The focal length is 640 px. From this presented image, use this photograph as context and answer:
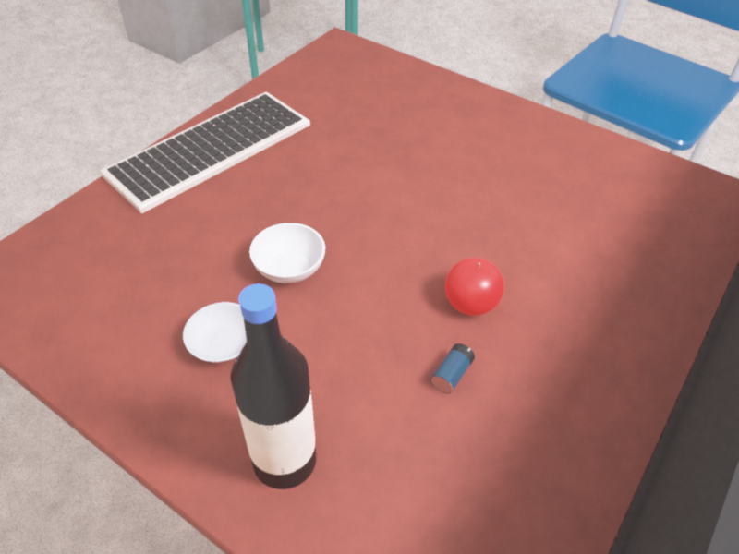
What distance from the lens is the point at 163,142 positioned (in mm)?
1143

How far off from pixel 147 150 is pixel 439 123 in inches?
21.13

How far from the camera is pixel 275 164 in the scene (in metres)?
1.14

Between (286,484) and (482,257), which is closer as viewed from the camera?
(286,484)

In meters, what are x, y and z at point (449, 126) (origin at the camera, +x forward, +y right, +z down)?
(1.221, 0.152, -0.285)

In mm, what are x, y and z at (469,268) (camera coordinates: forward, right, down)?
(879, 137, -12)

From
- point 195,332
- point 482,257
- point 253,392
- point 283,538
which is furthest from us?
point 482,257

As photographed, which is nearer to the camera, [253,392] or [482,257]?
[253,392]

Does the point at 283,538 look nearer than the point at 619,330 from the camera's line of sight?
Yes

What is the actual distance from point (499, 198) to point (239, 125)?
490 millimetres

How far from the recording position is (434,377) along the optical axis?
82.0 centimetres

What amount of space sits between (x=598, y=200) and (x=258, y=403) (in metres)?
0.73

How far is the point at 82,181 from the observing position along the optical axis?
2.20 m

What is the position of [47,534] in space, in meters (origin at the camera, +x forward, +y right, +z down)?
(1.413, -0.707, 0.565)

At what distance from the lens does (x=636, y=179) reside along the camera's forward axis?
44.43 inches

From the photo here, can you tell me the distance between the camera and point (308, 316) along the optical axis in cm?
91.2

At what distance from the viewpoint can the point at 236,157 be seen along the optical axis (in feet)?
3.69

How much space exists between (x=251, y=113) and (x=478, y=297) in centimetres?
60.3

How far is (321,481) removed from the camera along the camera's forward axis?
29.55 inches

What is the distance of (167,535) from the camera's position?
4.644 ft

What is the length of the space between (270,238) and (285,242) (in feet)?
0.08

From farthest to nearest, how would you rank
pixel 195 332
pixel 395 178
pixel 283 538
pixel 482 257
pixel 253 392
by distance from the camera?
pixel 395 178 → pixel 482 257 → pixel 195 332 → pixel 283 538 → pixel 253 392

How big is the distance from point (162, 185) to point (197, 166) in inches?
2.75
